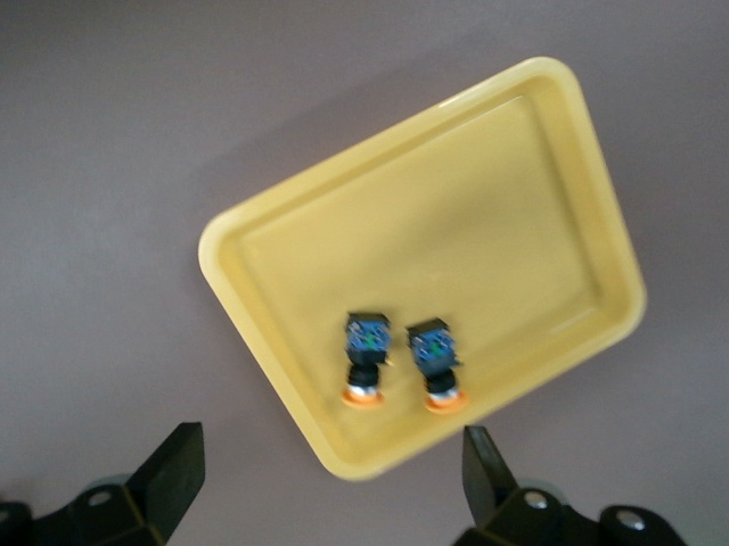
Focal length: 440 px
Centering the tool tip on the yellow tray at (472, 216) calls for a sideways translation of 10.7 cm to the right.
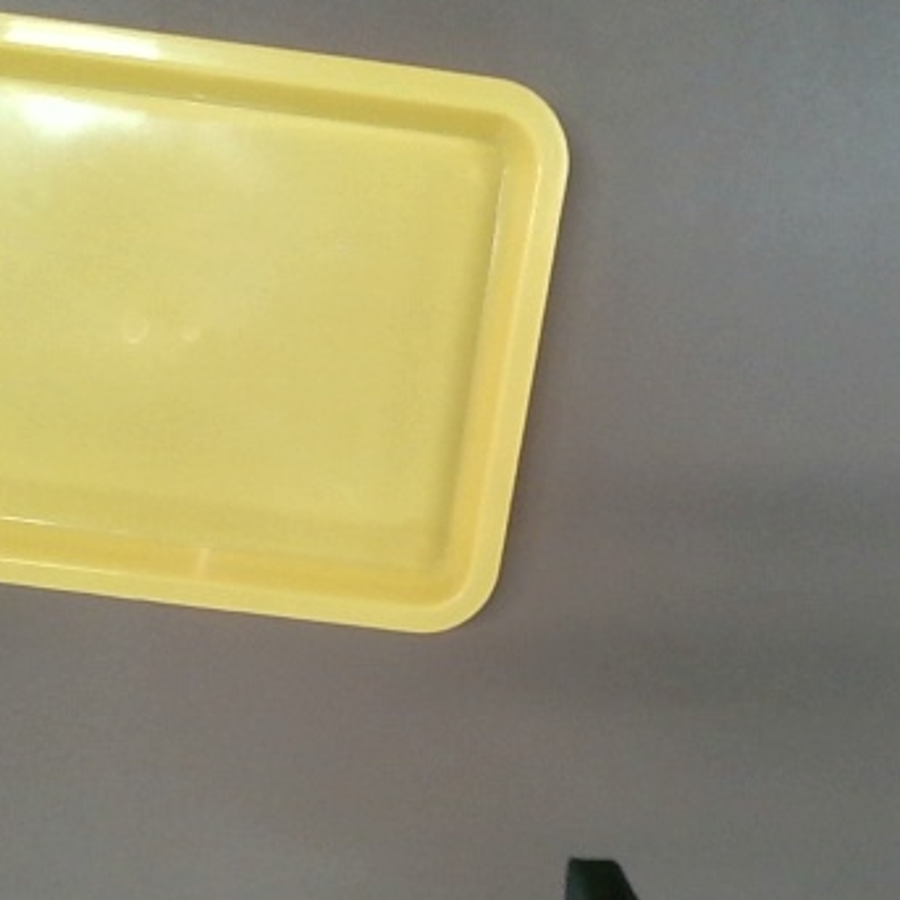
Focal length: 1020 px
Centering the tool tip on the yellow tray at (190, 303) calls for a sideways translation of 6.3 cm to the left.
